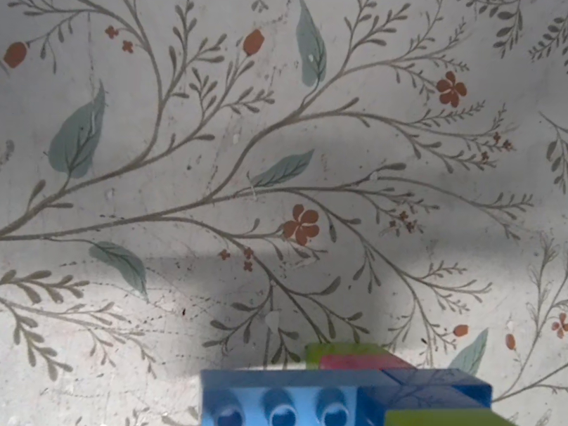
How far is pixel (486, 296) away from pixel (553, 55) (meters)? 0.112
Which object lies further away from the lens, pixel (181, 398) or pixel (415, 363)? pixel (415, 363)
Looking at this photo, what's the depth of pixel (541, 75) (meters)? 0.247
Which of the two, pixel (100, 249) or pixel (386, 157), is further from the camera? pixel (386, 157)
